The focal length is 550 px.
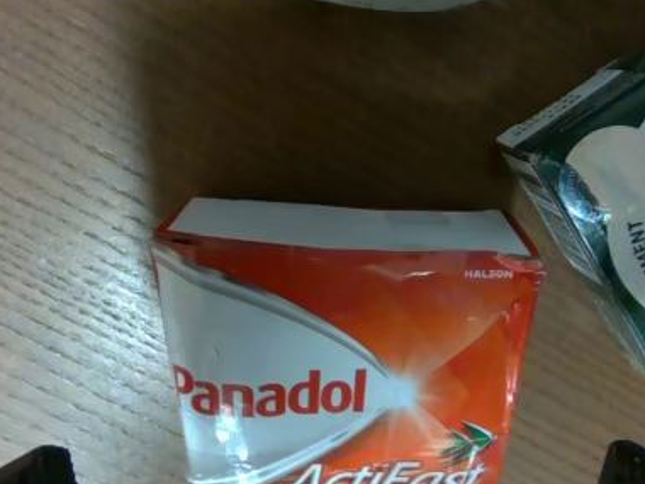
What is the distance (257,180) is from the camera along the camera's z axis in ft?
0.403

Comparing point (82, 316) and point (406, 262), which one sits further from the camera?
point (82, 316)

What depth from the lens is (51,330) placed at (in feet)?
0.439

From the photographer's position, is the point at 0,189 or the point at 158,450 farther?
the point at 158,450

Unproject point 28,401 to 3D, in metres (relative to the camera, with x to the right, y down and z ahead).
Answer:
(-0.076, 0.041, 0.140)

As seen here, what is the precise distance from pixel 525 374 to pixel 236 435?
0.080m

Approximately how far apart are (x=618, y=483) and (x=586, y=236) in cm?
4.3

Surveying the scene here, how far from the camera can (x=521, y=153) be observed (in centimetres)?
10.7

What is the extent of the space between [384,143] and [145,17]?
0.055 metres

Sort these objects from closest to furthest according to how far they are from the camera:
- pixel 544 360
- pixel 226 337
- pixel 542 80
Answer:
1. pixel 226 337
2. pixel 542 80
3. pixel 544 360

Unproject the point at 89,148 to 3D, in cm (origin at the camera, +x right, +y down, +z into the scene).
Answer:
(-5.0, -2.0, 12.0)

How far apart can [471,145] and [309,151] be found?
35 millimetres

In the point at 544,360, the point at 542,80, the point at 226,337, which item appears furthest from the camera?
the point at 544,360

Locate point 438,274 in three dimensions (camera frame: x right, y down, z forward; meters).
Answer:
(0.021, 0.006, 0.097)

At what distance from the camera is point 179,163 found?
12.1cm

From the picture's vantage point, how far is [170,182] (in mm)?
123

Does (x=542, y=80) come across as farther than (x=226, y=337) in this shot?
Yes

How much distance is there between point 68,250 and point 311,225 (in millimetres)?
60

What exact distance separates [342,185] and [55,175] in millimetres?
63

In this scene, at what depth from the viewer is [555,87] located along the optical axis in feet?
0.386

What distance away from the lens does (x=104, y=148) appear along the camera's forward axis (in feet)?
0.394

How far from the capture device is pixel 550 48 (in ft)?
0.378

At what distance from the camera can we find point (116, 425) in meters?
0.143
